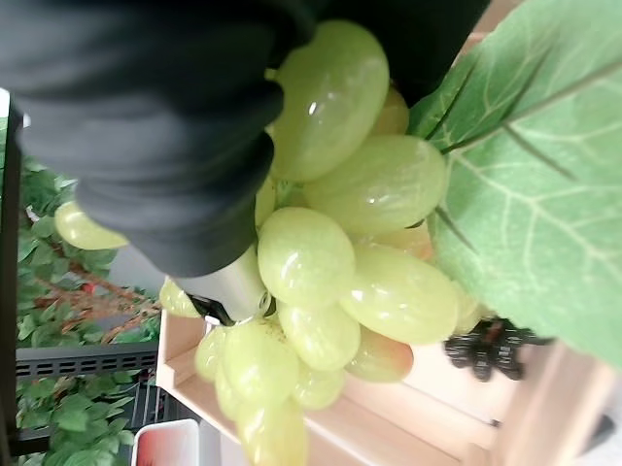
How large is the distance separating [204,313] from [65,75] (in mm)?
66

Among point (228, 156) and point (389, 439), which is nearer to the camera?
point (228, 156)

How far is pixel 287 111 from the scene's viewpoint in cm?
7.4

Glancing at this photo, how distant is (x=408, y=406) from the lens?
0.948ft

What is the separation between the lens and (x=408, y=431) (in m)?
0.288

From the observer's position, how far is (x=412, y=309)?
0.082 m

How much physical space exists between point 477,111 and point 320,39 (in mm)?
41

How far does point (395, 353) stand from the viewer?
0.345ft

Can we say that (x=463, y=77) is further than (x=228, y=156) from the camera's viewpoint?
Yes

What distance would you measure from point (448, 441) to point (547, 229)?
0.276 meters

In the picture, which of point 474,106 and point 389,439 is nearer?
point 474,106

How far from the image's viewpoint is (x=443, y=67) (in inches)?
3.17

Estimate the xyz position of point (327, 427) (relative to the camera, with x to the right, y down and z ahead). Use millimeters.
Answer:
(30, 174, 298)

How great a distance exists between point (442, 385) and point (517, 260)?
0.800 feet

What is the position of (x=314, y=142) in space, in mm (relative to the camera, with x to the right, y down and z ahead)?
(4, -26, 76)

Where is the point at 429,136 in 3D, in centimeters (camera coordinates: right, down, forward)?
(3.9, -3.2, 8.9)

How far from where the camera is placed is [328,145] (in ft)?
0.248

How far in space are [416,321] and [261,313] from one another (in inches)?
1.77

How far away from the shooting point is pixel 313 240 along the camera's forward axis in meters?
0.077

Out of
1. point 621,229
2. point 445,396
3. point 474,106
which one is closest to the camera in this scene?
point 621,229

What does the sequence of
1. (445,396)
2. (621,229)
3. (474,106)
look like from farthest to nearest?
1. (445,396)
2. (474,106)
3. (621,229)

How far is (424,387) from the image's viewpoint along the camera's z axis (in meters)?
0.279

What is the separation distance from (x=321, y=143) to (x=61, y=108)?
0.051 m
